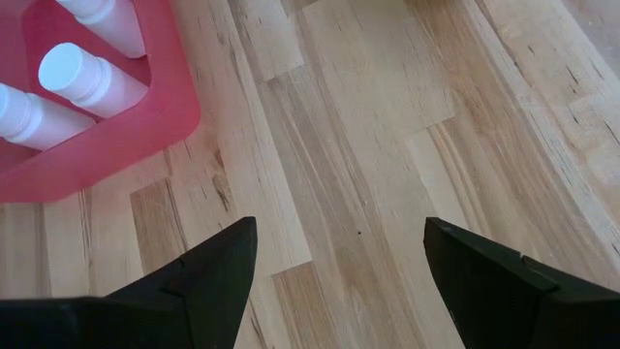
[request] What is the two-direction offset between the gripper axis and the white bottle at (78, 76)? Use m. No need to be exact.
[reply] Left: 0.17m; up: 0.04m
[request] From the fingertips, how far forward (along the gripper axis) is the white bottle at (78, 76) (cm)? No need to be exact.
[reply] Roughly 12cm
